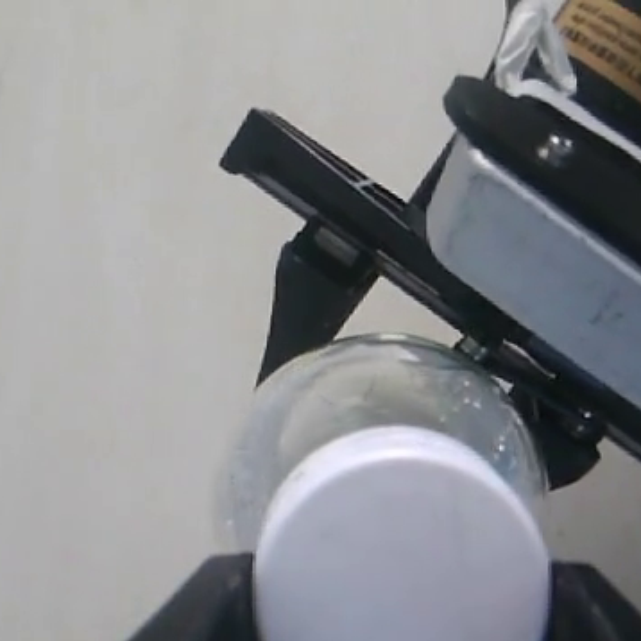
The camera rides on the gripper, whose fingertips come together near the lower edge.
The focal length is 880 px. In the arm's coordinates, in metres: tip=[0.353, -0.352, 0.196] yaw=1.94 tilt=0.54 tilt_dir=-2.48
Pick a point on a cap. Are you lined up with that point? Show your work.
Cap: pixel (403, 588)
Going straight down, the gripper lands at: (499, 561)
Offset right in the picture: about 0.001 m
Offset up in the picture: about 0.006 m (measured parallel to the ground, though from here the point appears below the landing spot)
Picture right, in the arm's axes = (cos(yaw), sin(yaw)) = (cos(1.94), sin(1.94)) = (-0.361, 0.933)
Picture up, in the arm's axes = (-sin(yaw), cos(yaw)) = (-0.933, -0.361)
Move = offset right * picture right + offset up * picture up = 0.001 * (-0.361, 0.933) + 0.006 * (-0.933, -0.361) = (-0.006, -0.001) m
New position = tip + move = (0.353, -0.352) + (-0.006, -0.001) = (0.347, -0.353) m
Length of the move = sqrt((-0.006)^2 + (-0.001)^2) = 0.006 m
Lined up (within 0.02 m)? 0.006 < 0.02, so yes
